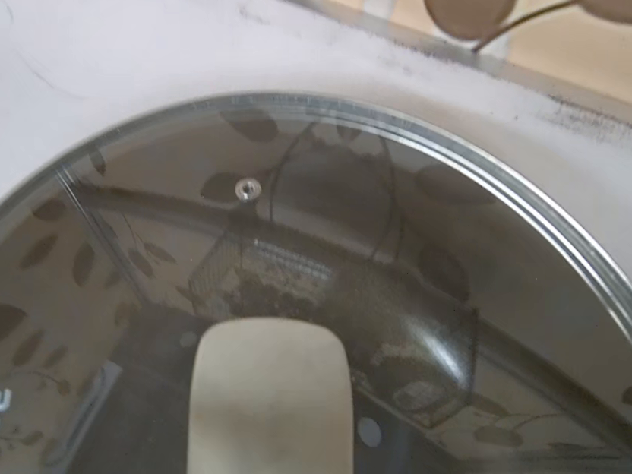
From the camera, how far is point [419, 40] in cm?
Approximately 40.9 centimetres.

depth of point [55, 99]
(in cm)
Approximately 34.2 centimetres.

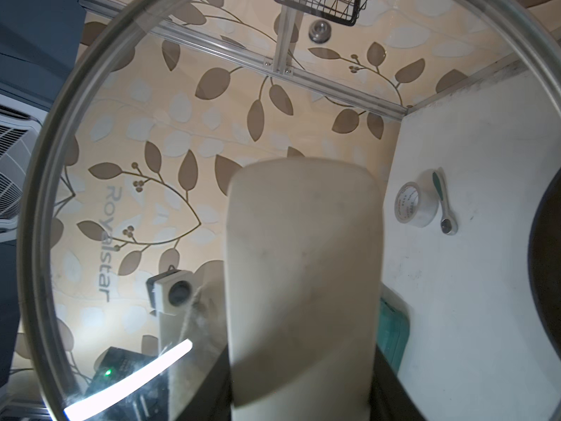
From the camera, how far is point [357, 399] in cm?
Approximately 6.7 centimetres.

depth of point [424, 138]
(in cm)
Approximately 57.9 centimetres.

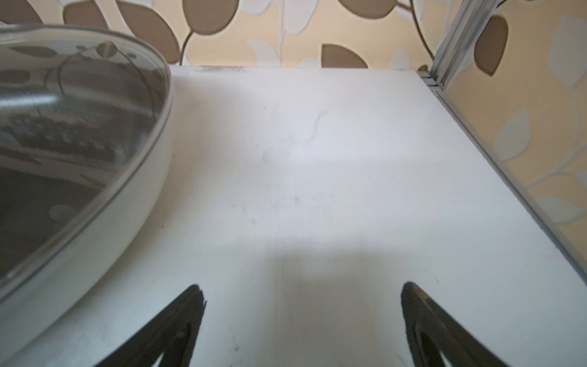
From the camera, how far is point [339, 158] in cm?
Approximately 24.4 centimetres.

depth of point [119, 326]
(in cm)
Approximately 14.0 centimetres.

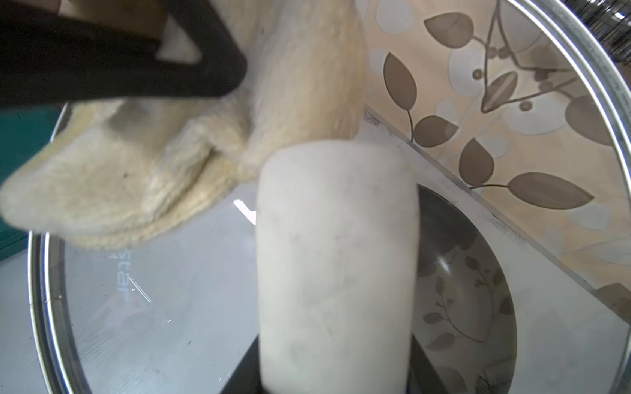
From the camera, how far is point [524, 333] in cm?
Approximately 39.7 centimetres.

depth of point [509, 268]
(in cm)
Approximately 44.6 centimetres.

